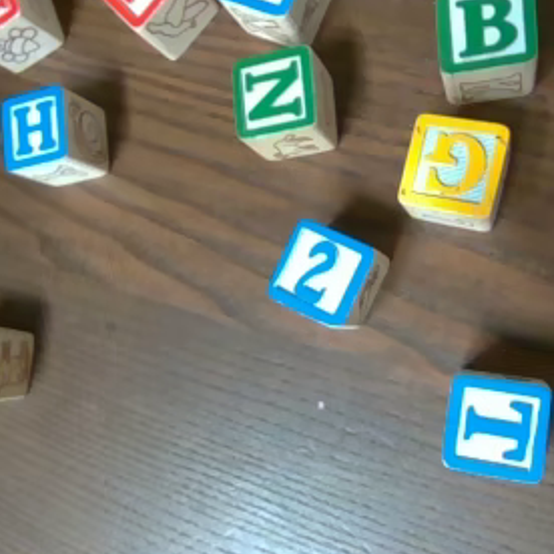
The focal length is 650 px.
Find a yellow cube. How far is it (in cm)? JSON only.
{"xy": [460, 149], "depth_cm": 20.6}
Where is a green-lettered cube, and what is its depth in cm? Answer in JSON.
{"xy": [486, 9], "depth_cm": 20.5}
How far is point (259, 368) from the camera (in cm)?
25.7
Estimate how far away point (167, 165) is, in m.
0.27
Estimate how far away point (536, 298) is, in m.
0.23
